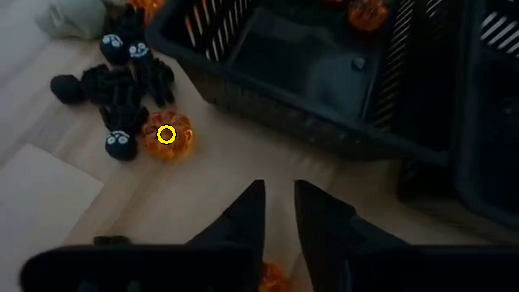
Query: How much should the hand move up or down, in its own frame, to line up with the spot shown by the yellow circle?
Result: You need 20 millimetres up.
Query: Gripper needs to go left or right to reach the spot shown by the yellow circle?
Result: Hmm, left.
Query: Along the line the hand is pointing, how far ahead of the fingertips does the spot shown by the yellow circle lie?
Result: About 20 millimetres.
